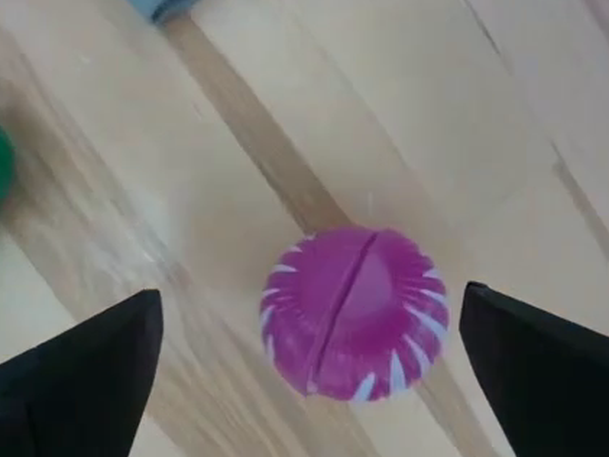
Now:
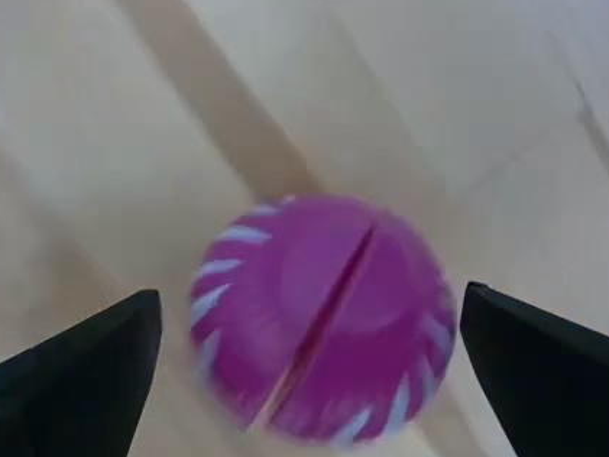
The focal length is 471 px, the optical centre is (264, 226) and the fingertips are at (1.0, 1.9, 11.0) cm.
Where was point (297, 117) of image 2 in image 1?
[331, 168]
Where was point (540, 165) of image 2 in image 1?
[523, 207]
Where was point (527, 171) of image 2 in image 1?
[512, 211]
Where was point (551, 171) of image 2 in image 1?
[532, 211]
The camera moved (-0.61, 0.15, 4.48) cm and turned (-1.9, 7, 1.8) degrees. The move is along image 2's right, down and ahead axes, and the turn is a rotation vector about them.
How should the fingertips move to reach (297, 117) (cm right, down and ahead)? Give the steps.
In image 1: (331, 168)
Lens distortion: small
Corrected for the turn = (331, 168) rotated by (1.9, -7, -1.8) degrees = (271, 152)
Disparity in y = 152 − 117 = 35 px
Pixels from centre = 152 − 226 = -74 px
Depth = (focal length × move down − pixels from centre × move ahead) / disparity = (471 × 0.15 − (-74) × 4.48) / 35 = (70.65 − (-331.52)) / 35 = 402.17 / 35 = 11.5 cm
Right of the camera = (x − centre x) × depth / focal length = (297 − 264) × 11.5 / 471 = 0.8 cm
Down from the camera = (y − centre y) × depth / focal length = (117 − 226) × 11.5 / 471 = -2.7 cm
Offset = (right, down, depth) − fingertips = (0.8, -2.7, 11.5) − (1.0, 1.9, 11.0) = (-0.2, -4.6, 0.5) cm
Between the fingers? no
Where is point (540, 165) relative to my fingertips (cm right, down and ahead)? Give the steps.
In image 1: (523, 207)
Lens distortion: small
Corrected for the turn = (523, 207) rotated by (1.9, -7, -1.8) degrees = (452, 186)
Disparity in x = 452 − 540 = -88 px
Pixels from centre = 452 − 264 = 188 px
Depth = (focal length × move right − pixels from centre × move ahead) / disparity = (471 × (-0.61) − 188 × 4.48) / (-88) = (-287.31 − 842.24) / (-88) = -1129.55 / (-88) = 12.8 cm
Right of the camera = (x − centre x) × depth / focal length = (540 − 264) × 12.8 / 471 = 7.5 cm
Down from the camera = (y − centre y) × depth / focal length = (165 − 226) × 12.8 / 471 = -1.7 cm
Offset = (right, down, depth) − fingertips = (7.5, -1.7, 12.8) − (1.0, 1.9, 11.0) = (6.5, -3.6, 1.8) cm
Between the fingers? no
